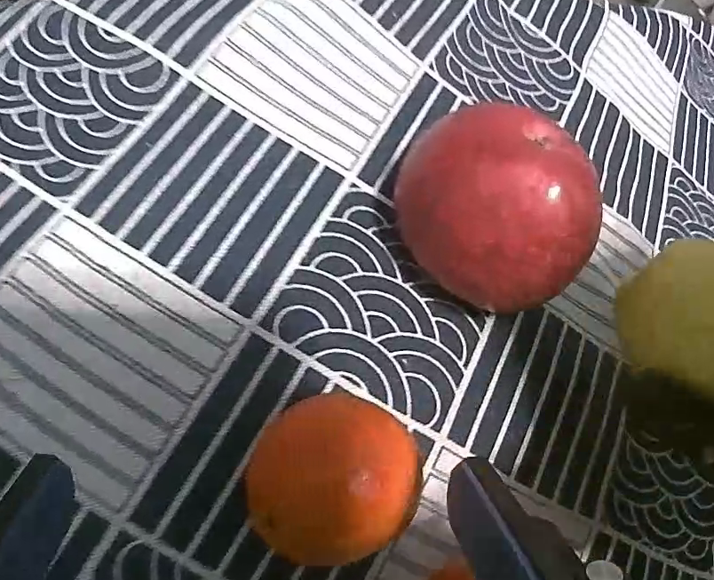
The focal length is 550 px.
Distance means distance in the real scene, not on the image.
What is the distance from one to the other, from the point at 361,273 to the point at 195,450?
0.08 m

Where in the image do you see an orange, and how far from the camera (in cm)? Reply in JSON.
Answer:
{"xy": [333, 476], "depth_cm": 12.2}

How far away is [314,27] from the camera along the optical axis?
212 millimetres

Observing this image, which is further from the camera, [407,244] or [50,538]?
[407,244]

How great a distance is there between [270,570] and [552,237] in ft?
0.42

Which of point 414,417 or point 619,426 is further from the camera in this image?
point 619,426

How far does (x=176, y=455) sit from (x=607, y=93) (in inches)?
11.18

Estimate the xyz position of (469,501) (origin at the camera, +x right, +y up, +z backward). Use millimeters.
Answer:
(24, -42, -103)

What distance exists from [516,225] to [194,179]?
10.9 centimetres

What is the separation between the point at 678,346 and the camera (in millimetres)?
139

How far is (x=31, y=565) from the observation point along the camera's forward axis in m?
0.07

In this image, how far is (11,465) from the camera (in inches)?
4.78

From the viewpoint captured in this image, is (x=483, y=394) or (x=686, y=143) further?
(x=686, y=143)

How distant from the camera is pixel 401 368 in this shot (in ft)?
0.60

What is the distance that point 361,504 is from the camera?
0.12 metres

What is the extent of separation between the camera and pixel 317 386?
0.17m

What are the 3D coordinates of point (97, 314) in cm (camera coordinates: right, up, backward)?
(-7.8, -0.7, -15.1)

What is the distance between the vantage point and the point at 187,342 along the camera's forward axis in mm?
160
